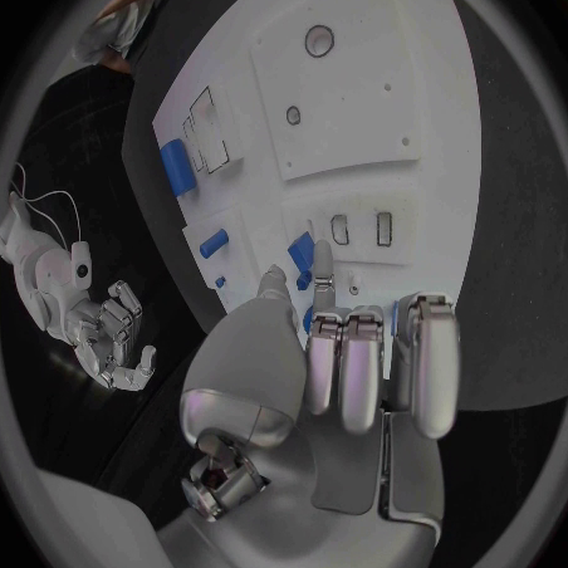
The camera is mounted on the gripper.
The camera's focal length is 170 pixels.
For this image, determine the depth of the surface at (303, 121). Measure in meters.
I'd estimate 0.107 meters.
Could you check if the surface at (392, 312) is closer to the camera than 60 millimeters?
No.
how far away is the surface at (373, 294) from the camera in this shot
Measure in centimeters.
The depth is 15.7 centimeters.
